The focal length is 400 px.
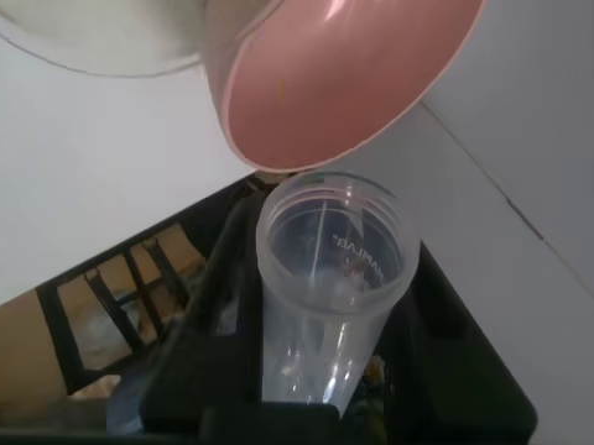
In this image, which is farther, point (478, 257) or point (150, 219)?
point (478, 257)

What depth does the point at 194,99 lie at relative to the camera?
260 millimetres

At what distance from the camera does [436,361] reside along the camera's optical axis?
0.238ft

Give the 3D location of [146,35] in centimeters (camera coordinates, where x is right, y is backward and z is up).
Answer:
(-7.7, -20.3, 9.6)

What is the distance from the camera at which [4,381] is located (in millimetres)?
1679

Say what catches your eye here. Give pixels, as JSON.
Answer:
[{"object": "tube", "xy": [329, 297]}]

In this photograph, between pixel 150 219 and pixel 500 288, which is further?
pixel 500 288

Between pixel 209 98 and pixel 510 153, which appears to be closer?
pixel 209 98

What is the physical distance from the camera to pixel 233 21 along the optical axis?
0.509 feet

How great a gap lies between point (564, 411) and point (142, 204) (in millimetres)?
432

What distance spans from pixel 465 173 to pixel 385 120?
17.6 cm

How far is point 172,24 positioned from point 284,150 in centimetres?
9.0

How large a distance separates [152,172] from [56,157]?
0.234ft

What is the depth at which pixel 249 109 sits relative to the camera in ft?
0.769

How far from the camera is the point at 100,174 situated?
0.885 ft

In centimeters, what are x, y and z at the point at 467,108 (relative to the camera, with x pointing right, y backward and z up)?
(14.9, -35.8, 10.0)

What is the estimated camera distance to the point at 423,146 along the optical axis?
0.434 m

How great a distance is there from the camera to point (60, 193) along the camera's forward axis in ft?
0.863
